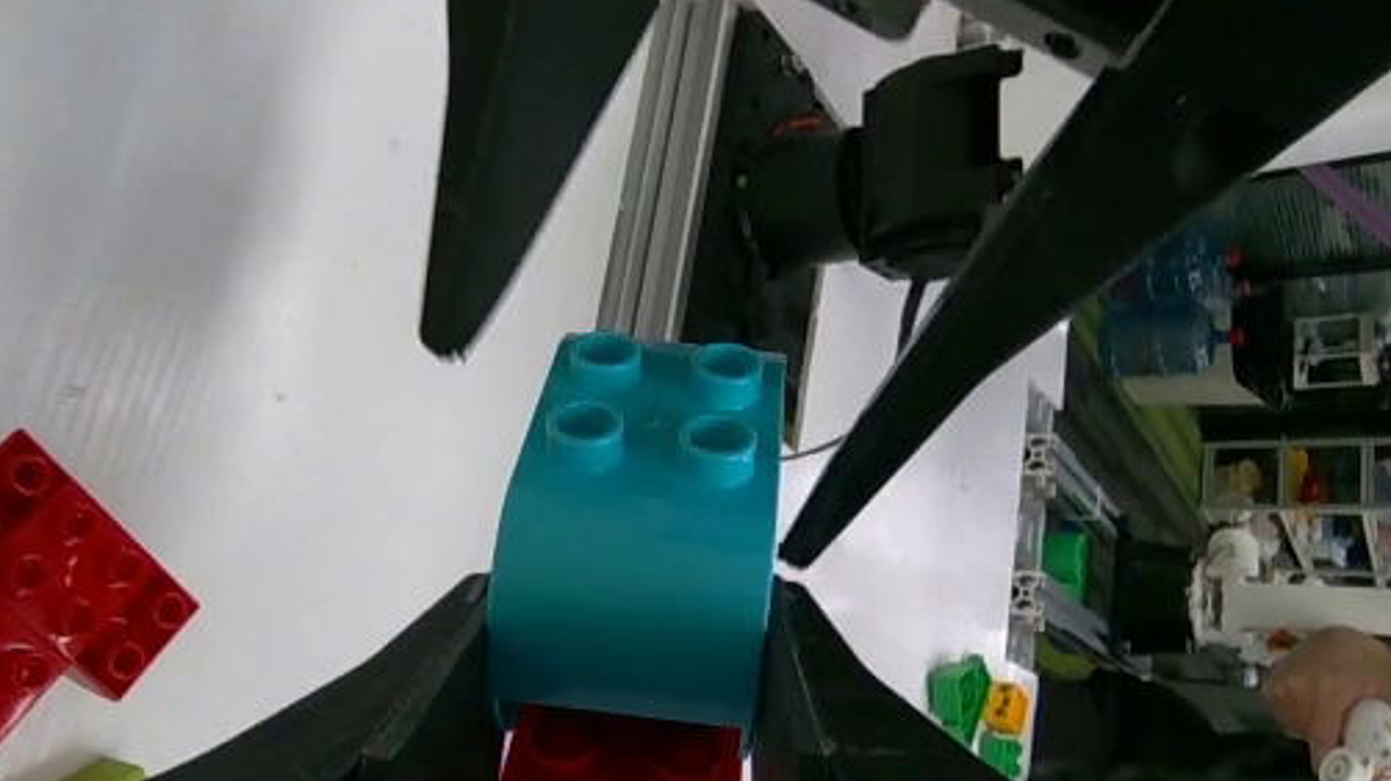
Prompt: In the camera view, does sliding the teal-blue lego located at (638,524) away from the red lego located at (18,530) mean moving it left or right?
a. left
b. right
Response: b.

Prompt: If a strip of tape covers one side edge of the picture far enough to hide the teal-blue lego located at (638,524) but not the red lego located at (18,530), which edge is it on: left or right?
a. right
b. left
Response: a.

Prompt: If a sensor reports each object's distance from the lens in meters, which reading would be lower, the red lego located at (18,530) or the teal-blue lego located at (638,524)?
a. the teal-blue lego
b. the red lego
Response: a.

